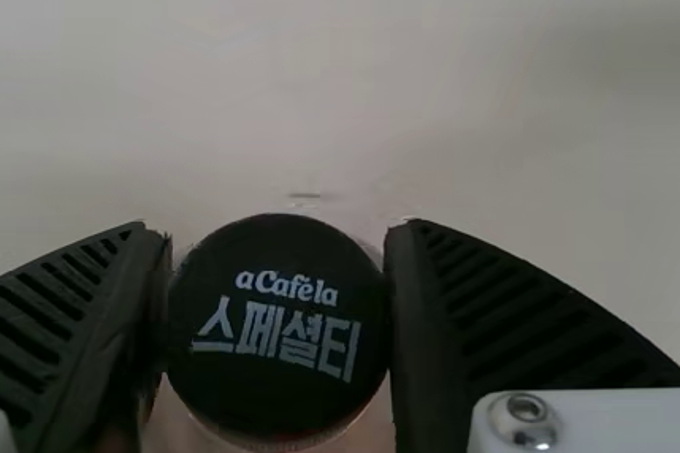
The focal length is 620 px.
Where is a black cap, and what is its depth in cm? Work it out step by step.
Location: (279, 328)
Endpoints: (278, 214), (278, 442)
Span in pixels = 442 − 214 = 228 px
Actual span ≈ 3.9 cm
Depth = focal length × actual span ÷ span in pixels = 620 × 3.9 ÷ 228 = 10.6 cm
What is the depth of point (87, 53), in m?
0.31
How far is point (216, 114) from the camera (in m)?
0.30
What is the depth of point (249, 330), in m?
0.10
